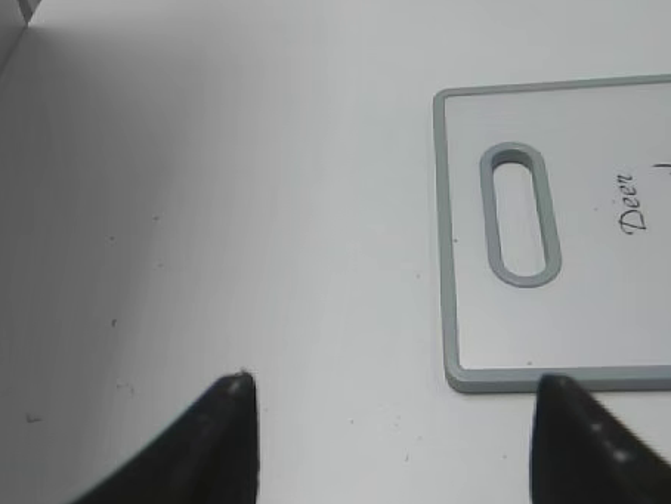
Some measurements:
Q1. Give the depth of the spot at pixel column 439, row 274 relative to the camera.
A1. 403 millimeters

Q2. Need depth of the board at column 584, row 333 from the camera.
A2. 363 millimeters

Q3. How much larger is the depth of the spot at pixel column 164, row 144 than that of the spot at pixel column 593, row 367?
A3. 144 millimeters

Q4. Need the farther of the spot at pixel column 476, row 210 and the spot at pixel column 373, row 393 from the camera.
A4. the spot at pixel column 476, row 210

Q5. Tell me how far into the scene the spot at pixel column 526, row 123 sits, measured from the camera.
A5. 464 millimeters

